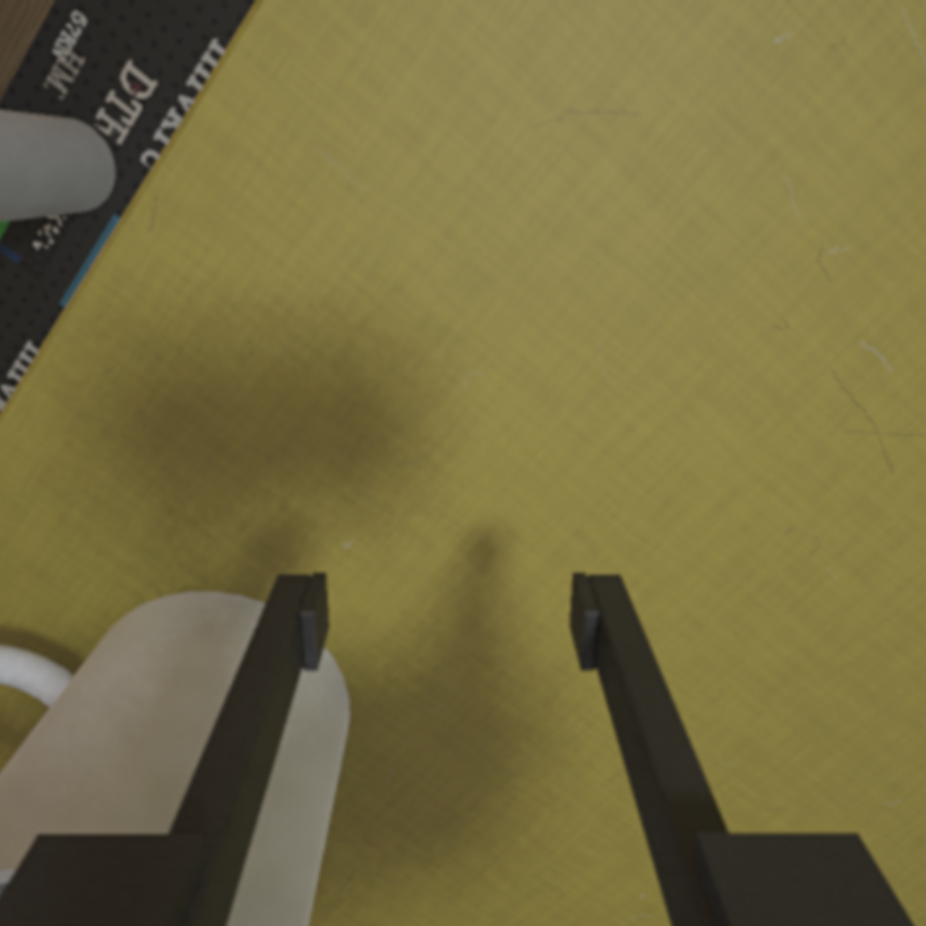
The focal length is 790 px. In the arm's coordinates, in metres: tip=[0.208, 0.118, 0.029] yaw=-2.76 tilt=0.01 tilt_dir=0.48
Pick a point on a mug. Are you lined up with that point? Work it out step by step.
Mug: at (97, 767)
Going straight down, the gripper lands at: (453, 439)
Gap right in the picture ≈ -0.075 m
Gap up in the picture ≈ -0.049 m
Picture right, in the arm's axes = (cos(yaw), sin(yaw)) = (cos(-2.76), sin(-2.76)) = (-0.928, -0.372)
Picture up, in the arm's axes = (-sin(yaw), cos(yaw)) = (0.372, -0.928)
Move = gap right × picture right + gap up × picture up = -0.075 × (-0.928, -0.372) + (-0.049) × (0.372, -0.928) = (0.051, 0.073) m
Target = tip + move = (0.208, 0.118) + (0.051, 0.073) = (0.259, 0.191) m
Length of the move = √(0.051² + 0.073²) = 0.089 m
Lined up (within 0.02 m)? 0.089 ≥ 0.02, so no
